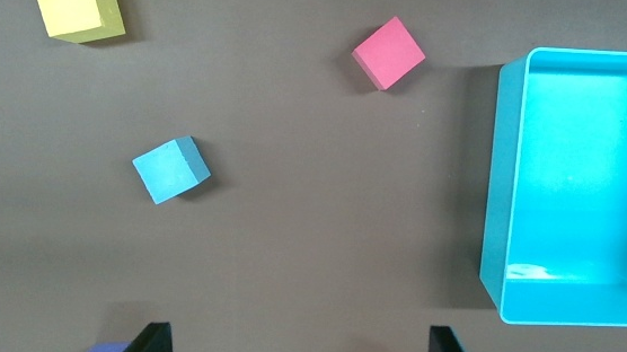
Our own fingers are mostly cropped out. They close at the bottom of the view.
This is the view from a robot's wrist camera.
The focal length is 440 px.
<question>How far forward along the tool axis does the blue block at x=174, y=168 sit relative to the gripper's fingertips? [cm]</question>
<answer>36.5cm</answer>
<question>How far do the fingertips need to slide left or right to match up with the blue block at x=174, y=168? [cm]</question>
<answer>17.6cm left</answer>
